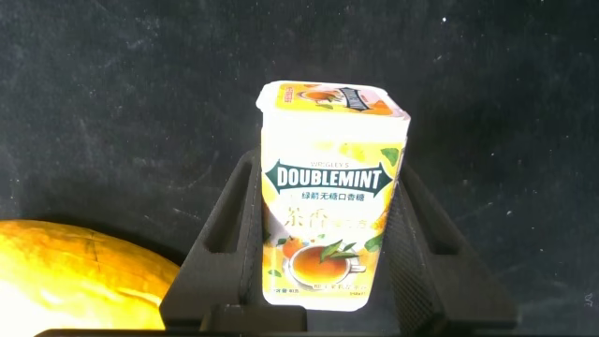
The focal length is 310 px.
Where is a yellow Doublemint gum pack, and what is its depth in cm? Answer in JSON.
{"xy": [335, 124], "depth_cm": 9.1}
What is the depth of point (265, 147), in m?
0.096
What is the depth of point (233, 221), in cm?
9.9
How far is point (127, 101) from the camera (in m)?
0.121
